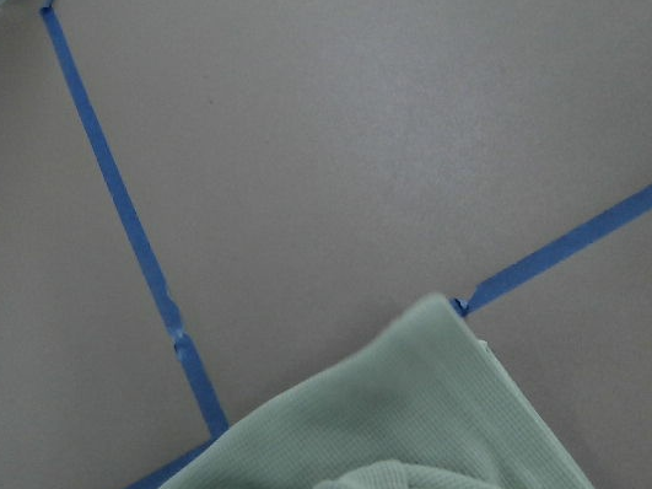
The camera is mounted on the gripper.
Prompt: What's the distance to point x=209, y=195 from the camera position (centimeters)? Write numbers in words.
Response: thirty-two centimetres

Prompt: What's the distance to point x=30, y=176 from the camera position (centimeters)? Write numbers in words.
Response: thirty-six centimetres

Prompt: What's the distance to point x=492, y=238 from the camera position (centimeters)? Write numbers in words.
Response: twenty-seven centimetres

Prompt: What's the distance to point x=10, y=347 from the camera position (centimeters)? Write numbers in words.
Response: thirty-one centimetres

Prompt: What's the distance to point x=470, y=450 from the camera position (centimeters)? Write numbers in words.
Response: twenty-three centimetres

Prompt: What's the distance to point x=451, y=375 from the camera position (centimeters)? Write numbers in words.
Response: twenty-five centimetres

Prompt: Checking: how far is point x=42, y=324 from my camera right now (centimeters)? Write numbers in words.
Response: thirty-one centimetres

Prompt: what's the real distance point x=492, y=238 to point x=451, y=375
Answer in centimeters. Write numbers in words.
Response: seven centimetres

